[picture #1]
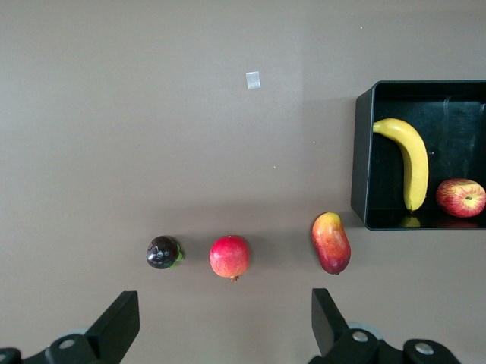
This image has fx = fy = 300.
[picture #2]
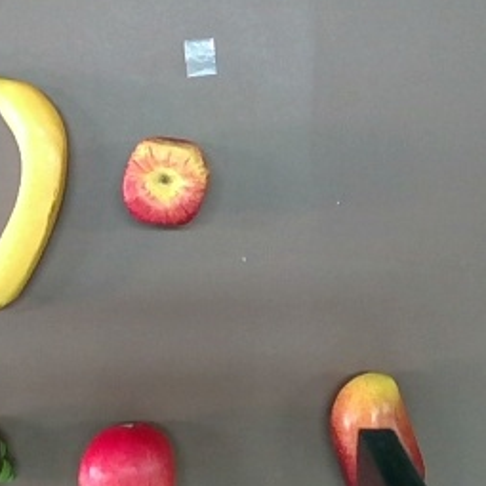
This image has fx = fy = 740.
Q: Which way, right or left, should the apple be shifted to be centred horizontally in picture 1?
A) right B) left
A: B) left
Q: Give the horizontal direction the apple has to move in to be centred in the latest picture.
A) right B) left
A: A) right
